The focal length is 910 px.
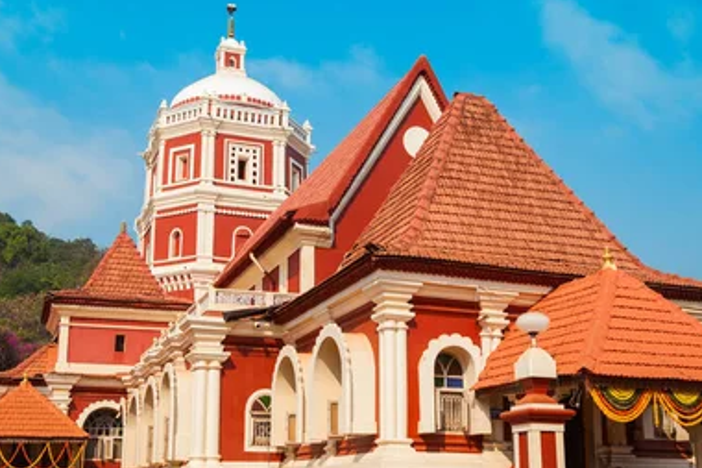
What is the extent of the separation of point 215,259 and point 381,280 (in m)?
19.5

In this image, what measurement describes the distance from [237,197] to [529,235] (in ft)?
61.8

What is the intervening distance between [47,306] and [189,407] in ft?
42.2

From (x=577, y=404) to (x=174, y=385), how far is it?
10370 millimetres

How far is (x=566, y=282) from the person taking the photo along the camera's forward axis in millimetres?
16251

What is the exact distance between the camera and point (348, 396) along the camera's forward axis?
15377mm

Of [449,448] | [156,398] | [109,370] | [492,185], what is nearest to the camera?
[449,448]

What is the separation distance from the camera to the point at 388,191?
20.1m

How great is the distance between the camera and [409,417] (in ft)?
48.0

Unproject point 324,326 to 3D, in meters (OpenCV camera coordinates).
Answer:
(-0.51, 1.76, 17.25)

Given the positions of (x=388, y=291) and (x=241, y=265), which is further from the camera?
(x=241, y=265)

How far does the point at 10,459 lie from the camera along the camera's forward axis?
2498 centimetres

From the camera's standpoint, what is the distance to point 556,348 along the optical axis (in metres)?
13.4

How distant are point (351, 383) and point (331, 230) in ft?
16.3

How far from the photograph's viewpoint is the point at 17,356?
2495 inches

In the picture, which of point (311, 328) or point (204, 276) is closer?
point (311, 328)

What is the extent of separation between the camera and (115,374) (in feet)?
92.9

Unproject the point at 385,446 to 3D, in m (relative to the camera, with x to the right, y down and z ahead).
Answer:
(0.55, 3.38, 14.35)

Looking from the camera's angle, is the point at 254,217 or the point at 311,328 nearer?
the point at 311,328

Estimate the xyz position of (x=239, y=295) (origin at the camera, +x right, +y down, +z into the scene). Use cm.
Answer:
(-242, 132, 1964)

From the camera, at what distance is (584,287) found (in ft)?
47.6

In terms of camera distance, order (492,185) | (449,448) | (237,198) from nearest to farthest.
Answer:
1. (449,448)
2. (492,185)
3. (237,198)

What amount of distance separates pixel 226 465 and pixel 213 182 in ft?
55.5
